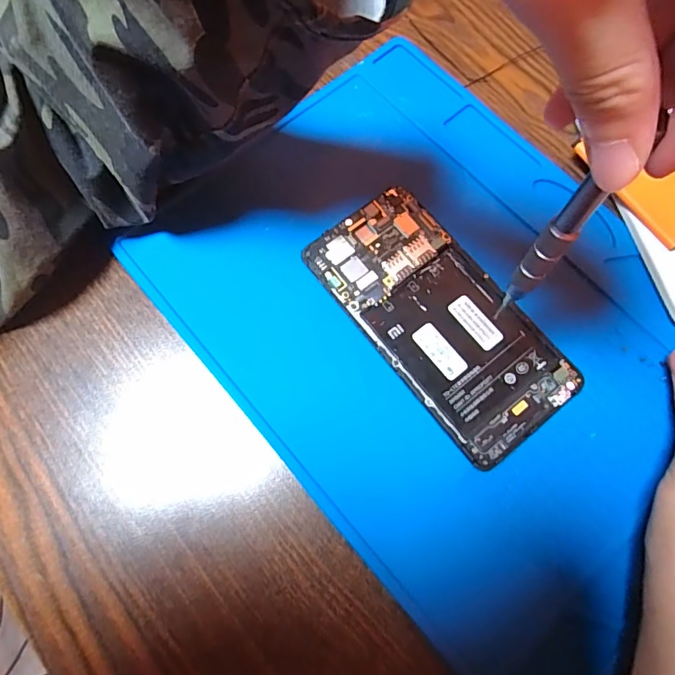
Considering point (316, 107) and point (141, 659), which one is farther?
point (316, 107)

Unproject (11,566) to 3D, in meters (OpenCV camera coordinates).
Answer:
(-0.152, 0.107, 0.215)

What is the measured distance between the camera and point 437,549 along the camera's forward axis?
0.704 ft

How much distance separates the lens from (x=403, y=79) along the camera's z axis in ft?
0.964

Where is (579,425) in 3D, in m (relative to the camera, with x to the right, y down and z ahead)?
(0.122, 0.044, 0.233)

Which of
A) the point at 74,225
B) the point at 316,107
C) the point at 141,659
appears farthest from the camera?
the point at 316,107

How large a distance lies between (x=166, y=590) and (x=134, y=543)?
0.026 meters

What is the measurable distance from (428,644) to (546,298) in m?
0.180

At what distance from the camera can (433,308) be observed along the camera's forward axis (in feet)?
0.811

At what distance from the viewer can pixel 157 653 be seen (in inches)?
8.07

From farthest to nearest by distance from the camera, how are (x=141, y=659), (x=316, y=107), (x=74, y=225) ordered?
(x=316, y=107)
(x=74, y=225)
(x=141, y=659)

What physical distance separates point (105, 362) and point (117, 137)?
112 mm

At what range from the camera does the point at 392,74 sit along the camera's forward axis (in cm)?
29.6

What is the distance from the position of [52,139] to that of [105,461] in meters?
0.153

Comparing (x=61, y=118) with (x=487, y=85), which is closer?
(x=61, y=118)

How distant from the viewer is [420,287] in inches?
9.85

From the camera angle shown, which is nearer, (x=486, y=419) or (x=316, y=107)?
(x=486, y=419)

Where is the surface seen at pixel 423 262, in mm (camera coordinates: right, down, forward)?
(47, -41, 252)

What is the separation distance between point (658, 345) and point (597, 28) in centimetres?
20.9

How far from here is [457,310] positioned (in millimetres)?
246

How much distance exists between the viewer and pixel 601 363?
24.4 cm

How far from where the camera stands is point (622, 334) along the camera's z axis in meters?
0.247

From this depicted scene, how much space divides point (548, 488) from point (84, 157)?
27.1 cm
